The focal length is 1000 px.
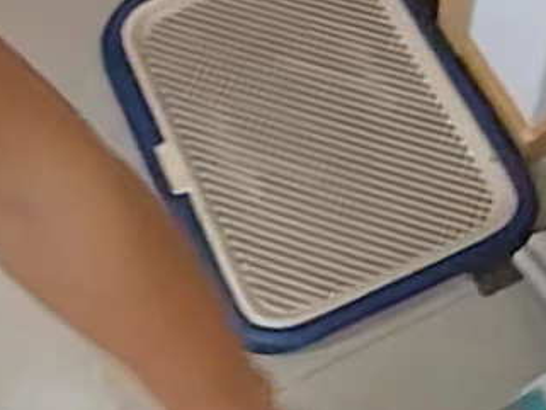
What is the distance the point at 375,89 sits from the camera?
1.377m

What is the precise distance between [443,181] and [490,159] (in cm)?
6.9

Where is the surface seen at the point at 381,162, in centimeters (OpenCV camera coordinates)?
(14.6, -5.7, 133.8)

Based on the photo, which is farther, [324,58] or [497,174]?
[324,58]

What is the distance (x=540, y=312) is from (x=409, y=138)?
0.938 ft

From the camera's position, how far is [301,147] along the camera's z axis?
1379 millimetres

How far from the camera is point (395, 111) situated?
135.7cm

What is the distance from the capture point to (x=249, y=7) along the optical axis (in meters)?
1.472

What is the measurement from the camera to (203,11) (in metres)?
1.485

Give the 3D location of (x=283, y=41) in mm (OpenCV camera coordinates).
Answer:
(15, -236, 1443)

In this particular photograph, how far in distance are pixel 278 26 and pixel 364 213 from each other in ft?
1.063

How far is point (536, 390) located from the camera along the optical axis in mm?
897

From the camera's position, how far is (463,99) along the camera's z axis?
52.33 inches

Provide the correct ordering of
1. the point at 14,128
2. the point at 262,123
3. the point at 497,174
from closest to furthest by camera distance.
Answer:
the point at 14,128
the point at 497,174
the point at 262,123

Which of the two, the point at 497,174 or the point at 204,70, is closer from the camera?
the point at 497,174

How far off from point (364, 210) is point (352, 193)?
0.031 metres

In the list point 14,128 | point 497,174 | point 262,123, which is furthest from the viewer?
point 262,123

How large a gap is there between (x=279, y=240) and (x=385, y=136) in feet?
0.667

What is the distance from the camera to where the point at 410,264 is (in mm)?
1249

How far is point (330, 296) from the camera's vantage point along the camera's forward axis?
125.8 centimetres

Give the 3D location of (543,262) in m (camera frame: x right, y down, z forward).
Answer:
(0.327, 0.070, 1.198)

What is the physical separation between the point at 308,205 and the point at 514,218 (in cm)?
27.2

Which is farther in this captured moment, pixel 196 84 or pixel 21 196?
pixel 196 84
